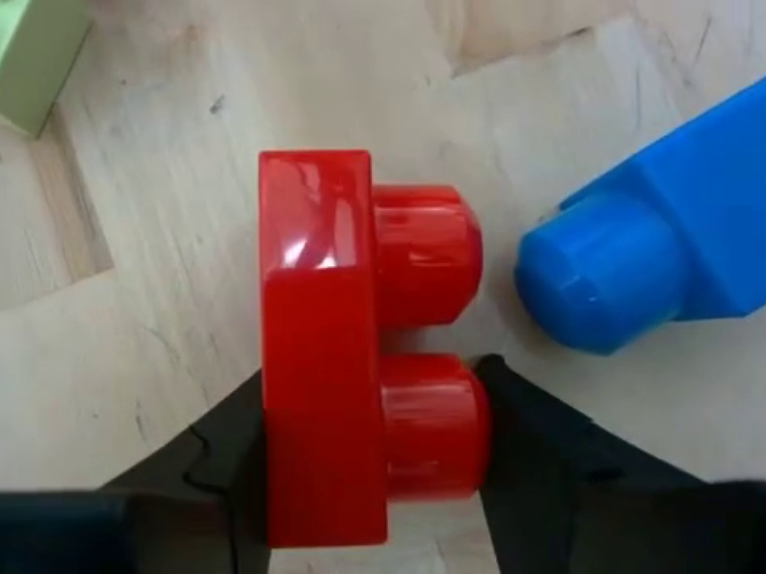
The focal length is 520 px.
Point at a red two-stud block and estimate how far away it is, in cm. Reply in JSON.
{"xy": [318, 319], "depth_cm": 7.7}
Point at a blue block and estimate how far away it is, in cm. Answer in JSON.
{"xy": [701, 208], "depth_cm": 7.8}
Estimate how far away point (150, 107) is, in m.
0.114
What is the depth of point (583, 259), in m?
0.085
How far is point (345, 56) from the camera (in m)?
0.114
